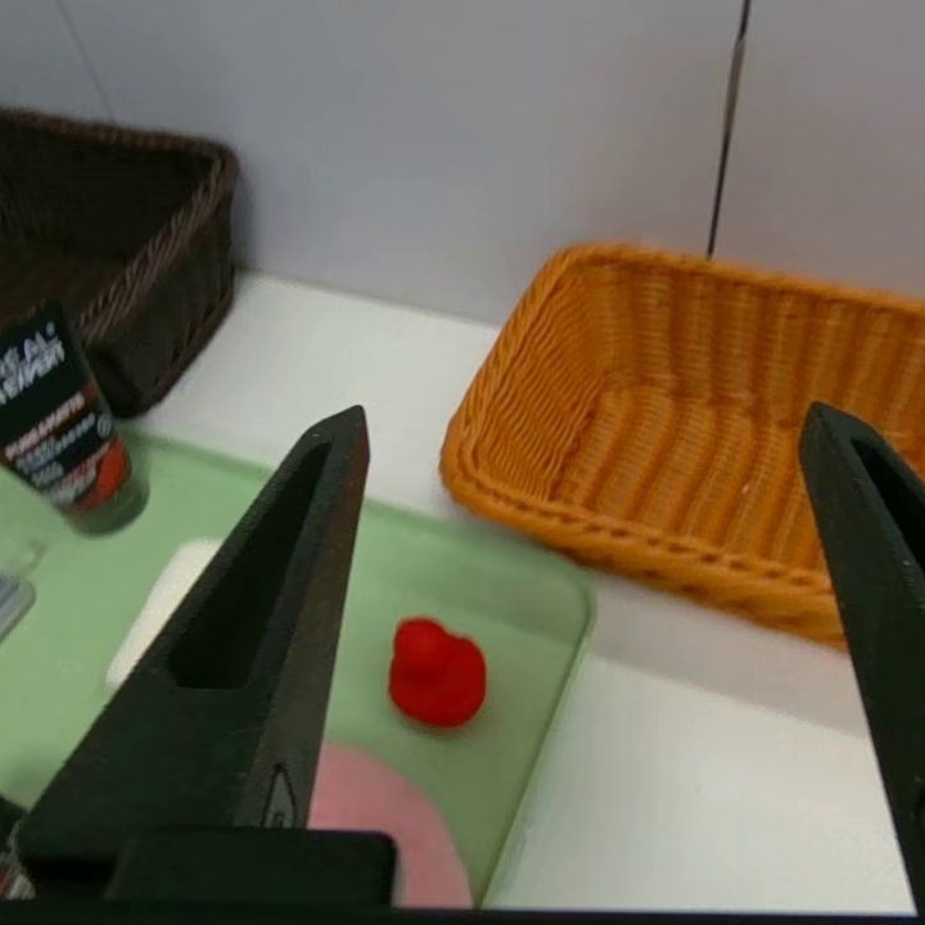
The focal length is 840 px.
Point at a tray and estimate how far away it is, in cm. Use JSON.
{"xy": [447, 569], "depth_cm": 45.0}
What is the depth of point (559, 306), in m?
0.46
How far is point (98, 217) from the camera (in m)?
0.62
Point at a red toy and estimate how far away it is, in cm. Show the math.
Location: (436, 672)
Edges: (390, 665), (484, 680)
Apparent size = √((484 − 390)² + (680 − 665)²) = 95 px
Real size ≈ 4.3 cm
Depth = focal length × real size ÷ apparent size = 840 × 4.3 ÷ 95 = 38.0 cm
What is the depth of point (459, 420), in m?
0.40
